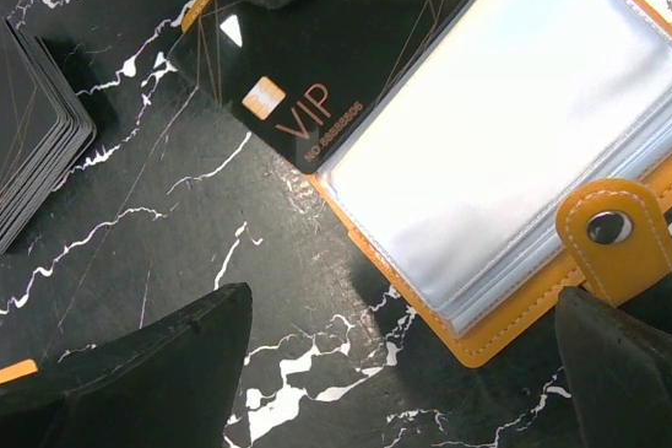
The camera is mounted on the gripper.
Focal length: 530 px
Would the card holder at column 562, row 111 have to move left to line up with the gripper? True or false?
True.

From the black card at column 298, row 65, is the gripper toward the right or left edge of the image?
Right.

